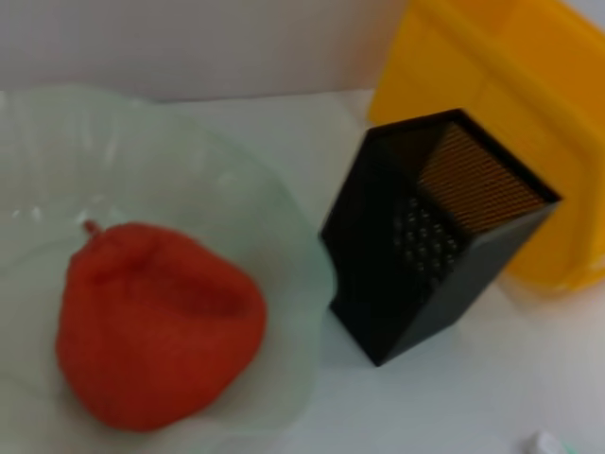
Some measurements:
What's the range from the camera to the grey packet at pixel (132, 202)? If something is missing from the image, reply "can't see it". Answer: can't see it
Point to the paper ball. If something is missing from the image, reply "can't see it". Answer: can't see it
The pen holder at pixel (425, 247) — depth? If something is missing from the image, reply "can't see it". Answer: 0.252 m
